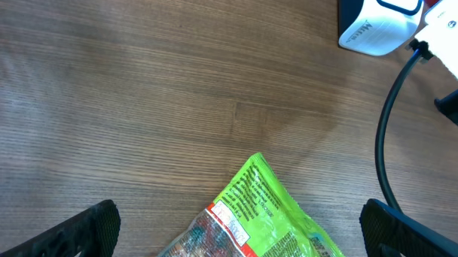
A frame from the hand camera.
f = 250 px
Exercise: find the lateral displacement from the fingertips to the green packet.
11 millimeters to the right
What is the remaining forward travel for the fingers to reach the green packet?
about 92 millimeters
